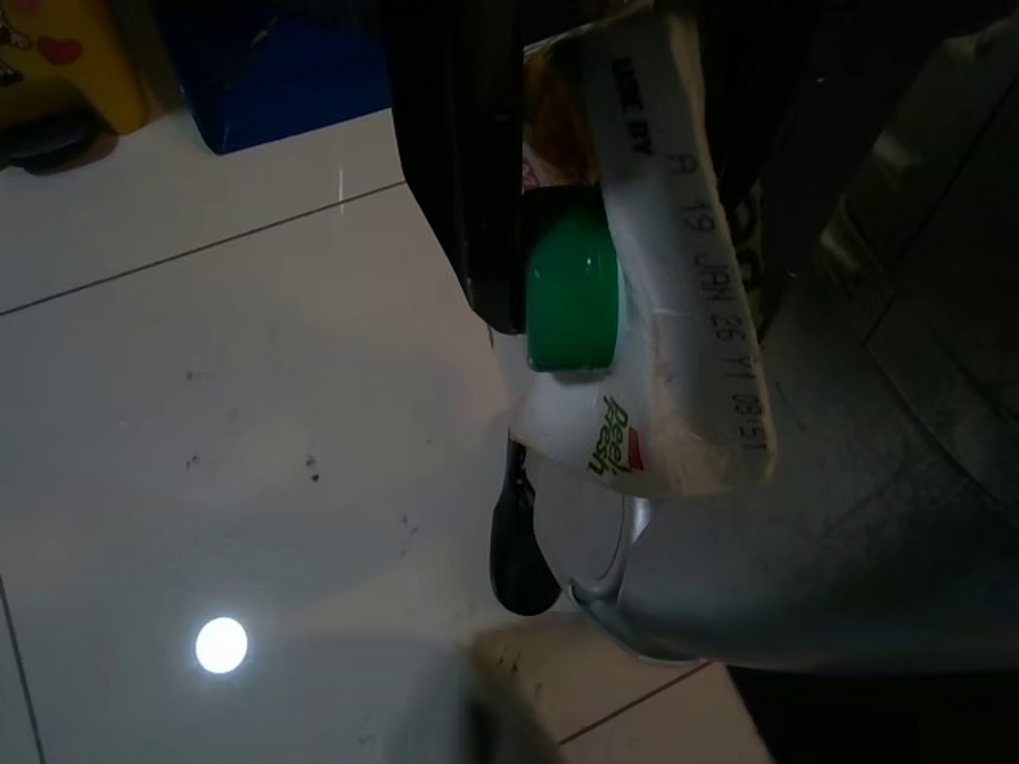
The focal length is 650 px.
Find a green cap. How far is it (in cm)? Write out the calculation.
Pixel: (570, 298)
Edges: (573, 207), (573, 370)
Apparent size = 370 - 207 = 163 px
Actual size ≈ 2.3 cm
Distance = focal length * actual size / apparent size = 650 * 2.3 / 163 = 9.2 cm
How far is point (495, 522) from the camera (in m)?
0.58
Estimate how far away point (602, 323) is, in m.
0.09
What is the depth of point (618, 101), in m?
0.07
